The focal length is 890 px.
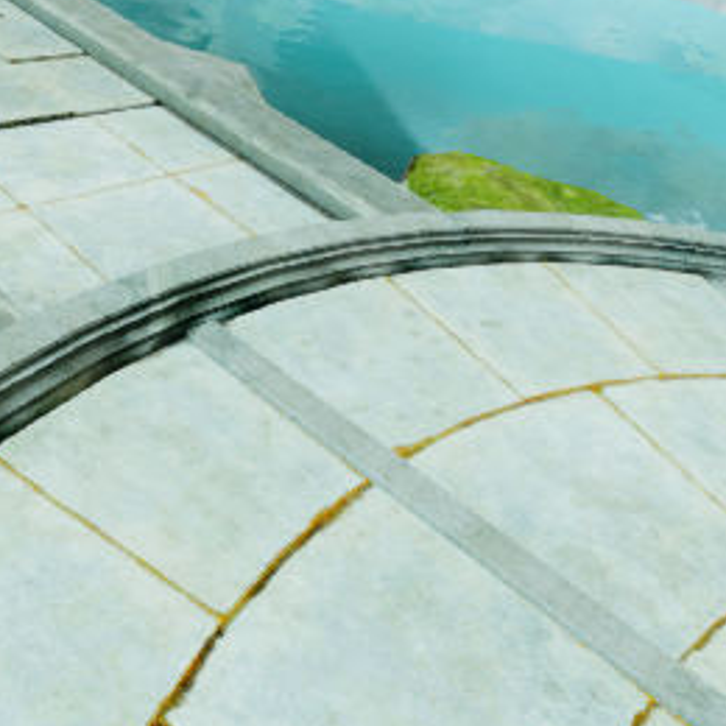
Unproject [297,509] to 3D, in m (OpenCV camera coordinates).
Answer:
(-0.33, 0.65, 4.14)

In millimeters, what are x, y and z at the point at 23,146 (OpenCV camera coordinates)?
(-2485, -1590, 6085)

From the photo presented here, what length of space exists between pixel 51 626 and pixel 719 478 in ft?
12.5

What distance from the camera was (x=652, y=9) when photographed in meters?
48.3

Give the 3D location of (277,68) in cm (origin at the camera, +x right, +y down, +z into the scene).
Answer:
(-366, -1228, 3612)

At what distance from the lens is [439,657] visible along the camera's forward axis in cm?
380

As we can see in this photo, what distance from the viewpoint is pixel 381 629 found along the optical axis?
12.5ft

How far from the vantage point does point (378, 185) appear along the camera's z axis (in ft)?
22.4

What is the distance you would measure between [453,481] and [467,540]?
412mm

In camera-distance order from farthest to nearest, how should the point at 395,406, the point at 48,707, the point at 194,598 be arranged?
the point at 395,406
the point at 194,598
the point at 48,707

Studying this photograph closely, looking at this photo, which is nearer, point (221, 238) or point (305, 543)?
point (305, 543)

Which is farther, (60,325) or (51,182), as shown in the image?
(51,182)

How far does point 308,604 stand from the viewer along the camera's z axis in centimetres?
376

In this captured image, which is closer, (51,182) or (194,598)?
(194,598)

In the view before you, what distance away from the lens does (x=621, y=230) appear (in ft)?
24.4

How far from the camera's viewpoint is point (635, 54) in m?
43.5

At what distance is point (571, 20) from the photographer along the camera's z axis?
42.7 meters

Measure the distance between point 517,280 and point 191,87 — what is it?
10.2ft

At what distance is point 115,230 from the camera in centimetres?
561

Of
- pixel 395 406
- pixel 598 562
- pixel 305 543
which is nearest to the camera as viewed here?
pixel 305 543

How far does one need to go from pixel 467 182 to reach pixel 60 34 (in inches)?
278

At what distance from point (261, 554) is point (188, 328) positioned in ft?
4.92

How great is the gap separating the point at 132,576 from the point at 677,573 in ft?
8.66
